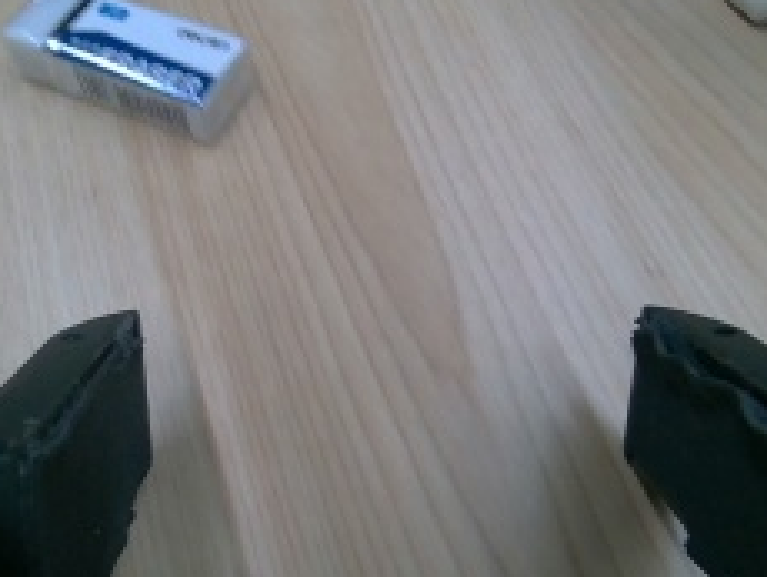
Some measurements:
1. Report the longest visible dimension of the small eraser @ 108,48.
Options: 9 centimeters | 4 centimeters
4 centimeters
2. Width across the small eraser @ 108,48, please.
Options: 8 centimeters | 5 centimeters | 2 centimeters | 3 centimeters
2 centimeters
